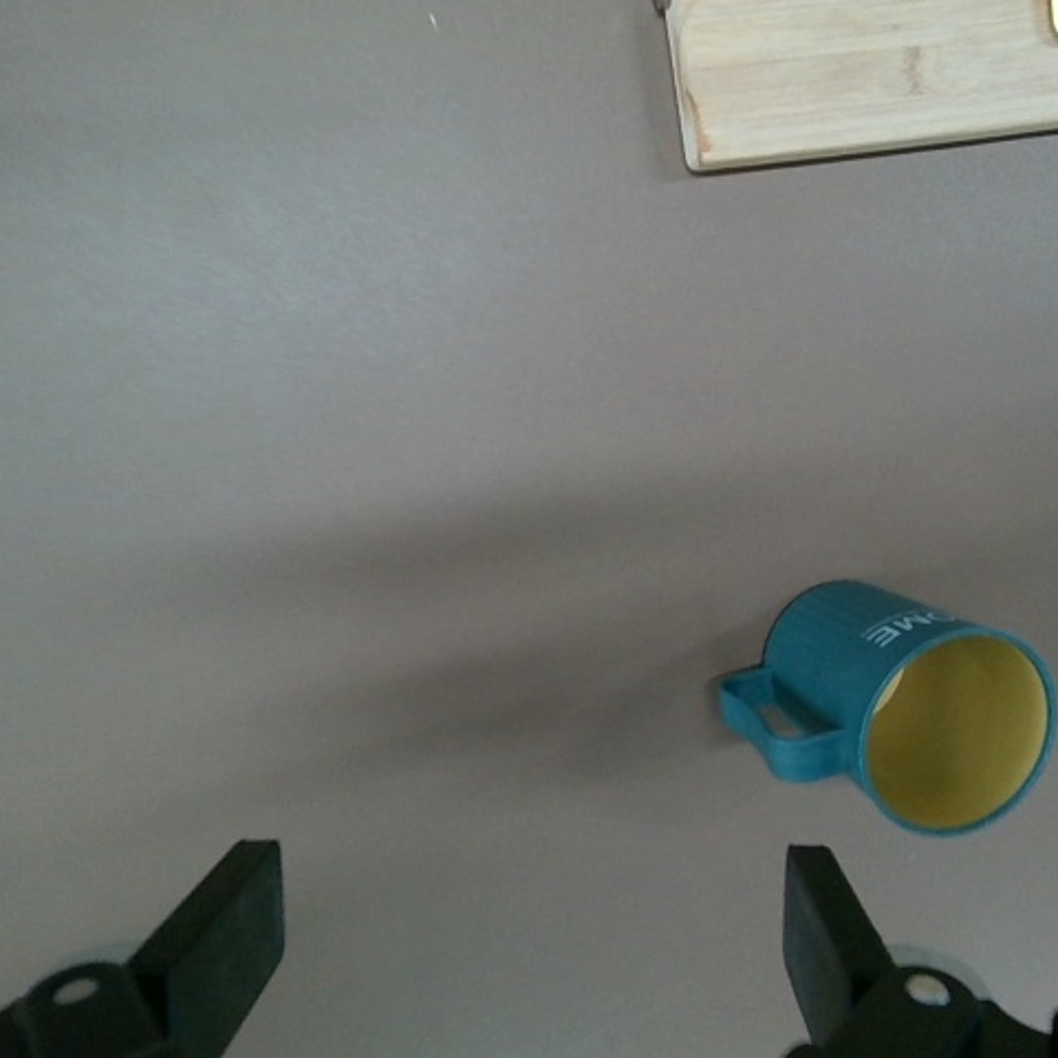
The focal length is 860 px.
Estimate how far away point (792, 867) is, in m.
0.14
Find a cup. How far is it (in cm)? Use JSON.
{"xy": [880, 688], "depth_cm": 29.8}
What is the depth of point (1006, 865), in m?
0.44
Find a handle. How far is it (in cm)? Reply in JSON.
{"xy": [801, 748], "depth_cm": 31.1}
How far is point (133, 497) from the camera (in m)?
0.32
